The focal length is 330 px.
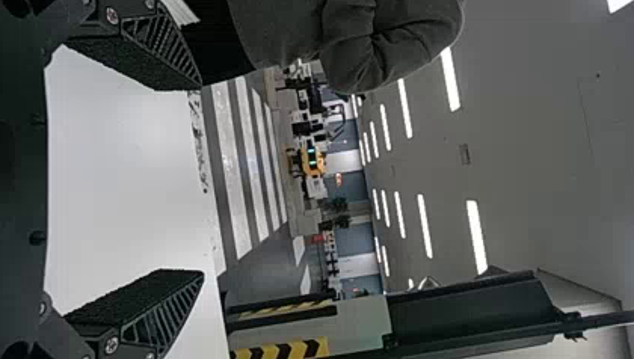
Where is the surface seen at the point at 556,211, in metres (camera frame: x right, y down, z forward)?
(1.872, 0.254, 2.516)

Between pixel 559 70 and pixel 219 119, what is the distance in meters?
2.81

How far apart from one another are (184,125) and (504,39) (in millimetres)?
3131

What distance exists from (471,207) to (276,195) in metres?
3.08

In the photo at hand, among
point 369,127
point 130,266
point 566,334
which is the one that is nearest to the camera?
point 130,266

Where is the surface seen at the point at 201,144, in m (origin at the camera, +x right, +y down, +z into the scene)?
(-0.931, -0.287, 2.655)

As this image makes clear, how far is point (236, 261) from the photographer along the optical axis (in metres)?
3.05

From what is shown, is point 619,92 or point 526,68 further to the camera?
point 526,68

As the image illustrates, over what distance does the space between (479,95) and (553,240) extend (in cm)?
162.9

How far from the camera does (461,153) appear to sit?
409.9 centimetres

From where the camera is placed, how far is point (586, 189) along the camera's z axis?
7.151 feet

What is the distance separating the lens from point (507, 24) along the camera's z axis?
2.76 meters

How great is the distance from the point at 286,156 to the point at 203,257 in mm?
6544

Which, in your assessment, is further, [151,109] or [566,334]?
[566,334]

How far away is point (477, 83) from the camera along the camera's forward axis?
3427mm

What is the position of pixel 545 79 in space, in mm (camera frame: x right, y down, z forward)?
(1707, -751, 2397)

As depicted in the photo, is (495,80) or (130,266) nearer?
(130,266)

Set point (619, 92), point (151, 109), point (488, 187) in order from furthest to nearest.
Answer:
point (488, 187) → point (619, 92) → point (151, 109)

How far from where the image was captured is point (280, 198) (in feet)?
19.18

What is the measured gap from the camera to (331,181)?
8581mm

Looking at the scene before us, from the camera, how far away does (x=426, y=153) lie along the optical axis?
5.58m

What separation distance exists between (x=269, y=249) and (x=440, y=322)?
3.21 m

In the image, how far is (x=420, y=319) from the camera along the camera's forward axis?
4.860 feet
